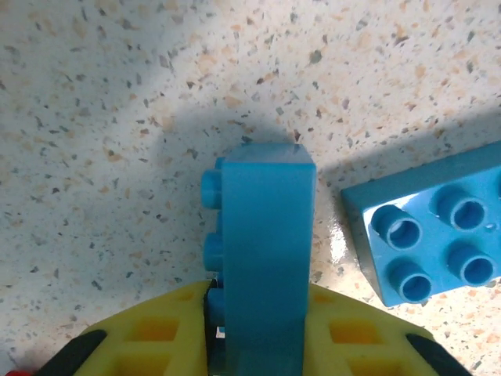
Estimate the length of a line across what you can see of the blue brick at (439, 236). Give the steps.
Real size ≈ 3.5 cm
Opposite edges: (420, 167), (454, 287)
Apparent size = sqrt((454 - 420)^2 + (287 - 167)^2) = 125 px
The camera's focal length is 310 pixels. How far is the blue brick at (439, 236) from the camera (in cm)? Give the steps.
Depth = focal length * real size / apparent size = 310 * 3.5 / 125 = 8.7 cm
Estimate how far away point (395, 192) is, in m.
0.081
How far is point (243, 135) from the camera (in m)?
0.093
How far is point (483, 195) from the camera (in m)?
0.077
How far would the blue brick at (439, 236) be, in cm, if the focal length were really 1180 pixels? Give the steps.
Depth = focal length * real size / apparent size = 1180 * 3.5 / 125 = 33.0 cm
